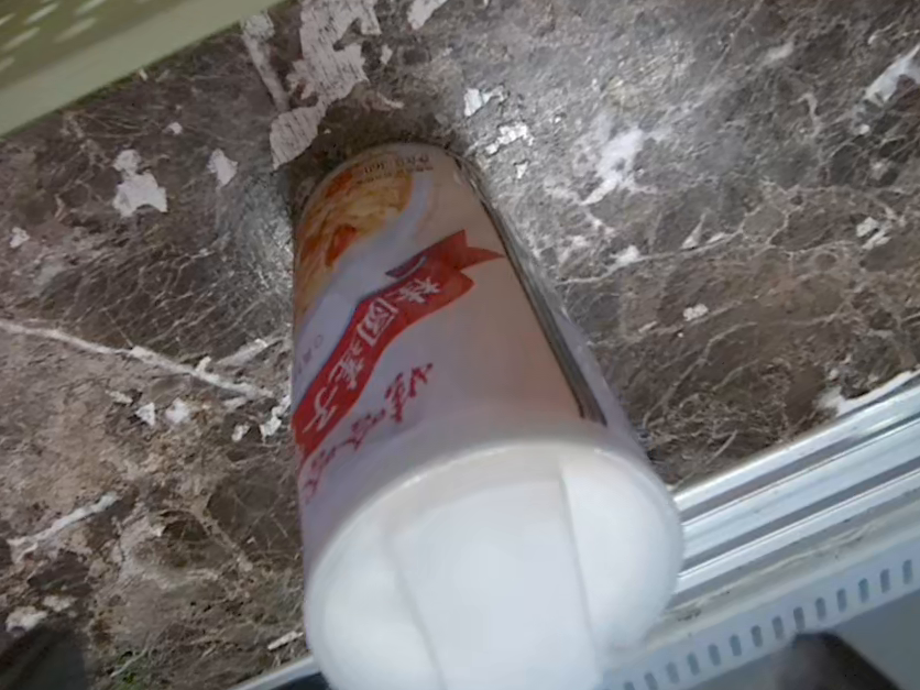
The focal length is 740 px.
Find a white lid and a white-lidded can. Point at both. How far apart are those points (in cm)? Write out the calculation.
White lid: at (493, 580), depth: about 11.9 cm
White-lidded can: at (486, 507), depth: about 11.4 cm
Difference across the image: about 1.3 cm
Depth difference = 11.9 - 11.4 = 0.5 cm
Total distance = sqrt(difference across the image^2 + depth difference^2) = sqrt(1.3^2 + 0.5^2) = 1.4 cm
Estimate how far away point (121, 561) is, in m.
0.27
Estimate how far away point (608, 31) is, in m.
0.21
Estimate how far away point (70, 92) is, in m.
0.11
